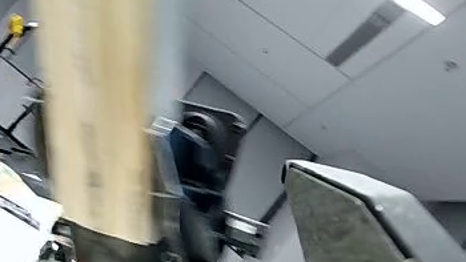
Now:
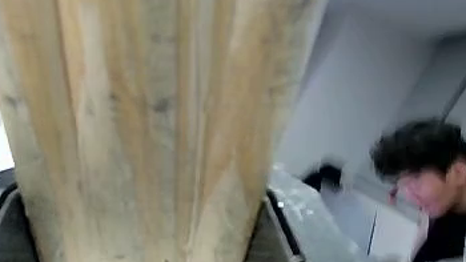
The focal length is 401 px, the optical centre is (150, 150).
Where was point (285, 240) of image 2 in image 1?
on the gripper
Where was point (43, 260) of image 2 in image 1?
on the gripper
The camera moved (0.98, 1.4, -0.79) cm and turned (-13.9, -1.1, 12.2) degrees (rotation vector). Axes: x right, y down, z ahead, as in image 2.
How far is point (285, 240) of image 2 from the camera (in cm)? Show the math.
Match in image 1: it moves with the camera, so can't triangulate
Depth by eye ≈ 6.3 cm
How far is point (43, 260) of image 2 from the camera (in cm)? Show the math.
Match in image 1: it moves with the camera, so can't triangulate
Depth by eye ≈ 8.0 cm
